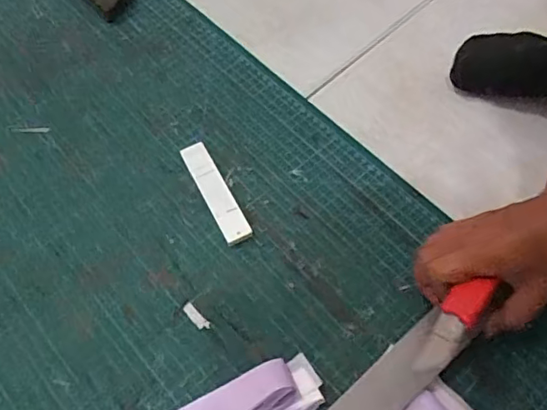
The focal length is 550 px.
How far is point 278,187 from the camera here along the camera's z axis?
54.9 cm

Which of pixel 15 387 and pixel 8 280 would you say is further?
pixel 8 280

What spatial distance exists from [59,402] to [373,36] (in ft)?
1.678

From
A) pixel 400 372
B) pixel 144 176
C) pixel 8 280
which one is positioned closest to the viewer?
pixel 400 372

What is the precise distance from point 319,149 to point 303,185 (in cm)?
4.7

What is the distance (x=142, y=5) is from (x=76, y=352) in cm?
41.8

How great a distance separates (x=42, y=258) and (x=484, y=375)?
0.403m

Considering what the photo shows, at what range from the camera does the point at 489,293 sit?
41.3cm

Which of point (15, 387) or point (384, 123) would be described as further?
point (384, 123)

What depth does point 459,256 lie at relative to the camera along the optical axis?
16.96 inches

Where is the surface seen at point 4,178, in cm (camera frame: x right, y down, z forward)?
(-26.8, -2.6, 55.2)

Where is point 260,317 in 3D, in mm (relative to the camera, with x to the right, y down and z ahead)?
(-11, 98, 482)

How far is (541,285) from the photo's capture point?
427 millimetres

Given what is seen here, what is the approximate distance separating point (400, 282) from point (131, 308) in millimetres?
240

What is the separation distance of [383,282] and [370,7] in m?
0.370

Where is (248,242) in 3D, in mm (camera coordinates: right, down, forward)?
(-23, 36, 518)

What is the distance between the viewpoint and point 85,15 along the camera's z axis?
25.81 inches

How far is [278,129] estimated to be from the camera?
1.924ft

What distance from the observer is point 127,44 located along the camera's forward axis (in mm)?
640

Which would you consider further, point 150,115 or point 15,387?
point 150,115

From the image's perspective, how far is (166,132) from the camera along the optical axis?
57.9 cm

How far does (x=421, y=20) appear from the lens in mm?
659

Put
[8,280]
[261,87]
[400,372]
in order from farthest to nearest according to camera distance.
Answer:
[261,87]
[8,280]
[400,372]
